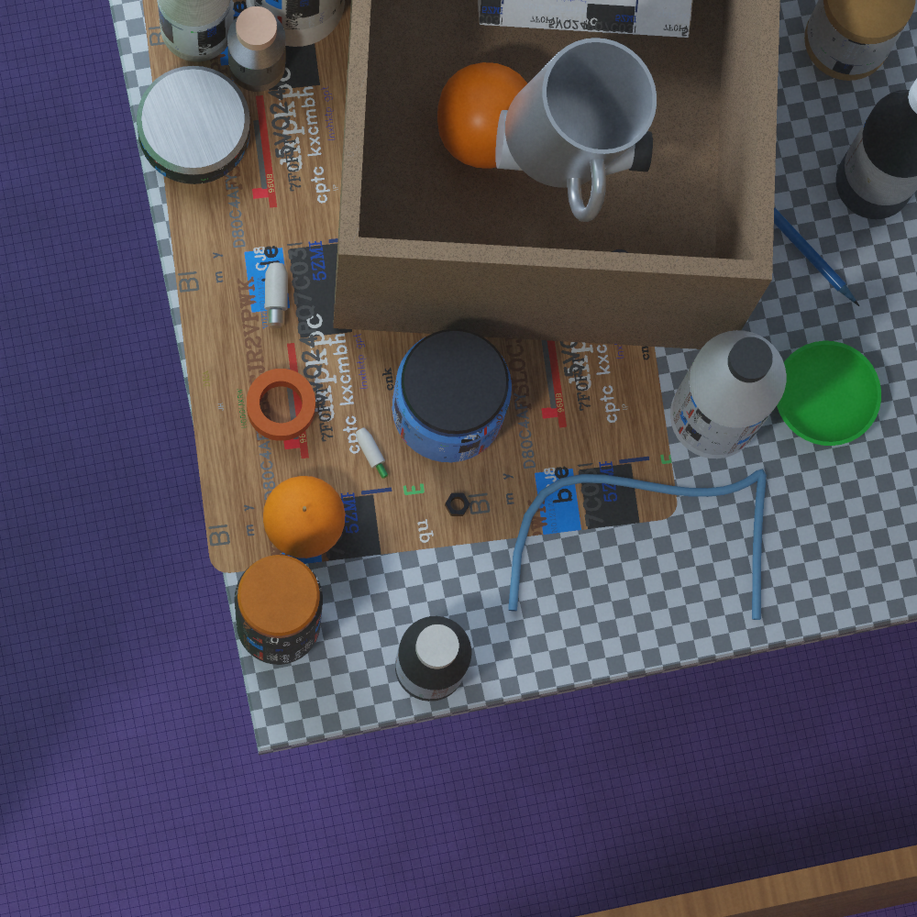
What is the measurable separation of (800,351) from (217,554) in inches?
18.20

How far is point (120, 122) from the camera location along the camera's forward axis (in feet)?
10.62

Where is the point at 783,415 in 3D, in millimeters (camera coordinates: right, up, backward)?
(243, 32, -2433)

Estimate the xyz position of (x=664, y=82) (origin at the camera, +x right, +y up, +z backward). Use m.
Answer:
(0.158, 0.289, -2.497)

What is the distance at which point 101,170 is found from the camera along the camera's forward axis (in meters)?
3.23

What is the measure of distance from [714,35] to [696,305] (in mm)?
282

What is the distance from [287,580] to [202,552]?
0.90 m

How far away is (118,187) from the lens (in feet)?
10.58

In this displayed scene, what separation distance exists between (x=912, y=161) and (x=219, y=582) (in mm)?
1038

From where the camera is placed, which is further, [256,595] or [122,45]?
[122,45]

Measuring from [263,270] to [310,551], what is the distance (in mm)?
227

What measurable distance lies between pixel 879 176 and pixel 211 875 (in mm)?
1081

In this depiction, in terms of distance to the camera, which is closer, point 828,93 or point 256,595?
point 256,595

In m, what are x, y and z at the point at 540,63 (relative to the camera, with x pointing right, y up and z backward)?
(0.063, 0.303, -2.495)

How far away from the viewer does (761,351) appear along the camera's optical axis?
7.425 feet

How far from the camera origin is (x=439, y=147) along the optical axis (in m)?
2.48

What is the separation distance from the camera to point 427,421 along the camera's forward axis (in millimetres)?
2339

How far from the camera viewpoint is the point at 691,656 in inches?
95.12

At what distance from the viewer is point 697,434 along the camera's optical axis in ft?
7.84

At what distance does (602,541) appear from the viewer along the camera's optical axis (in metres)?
2.43
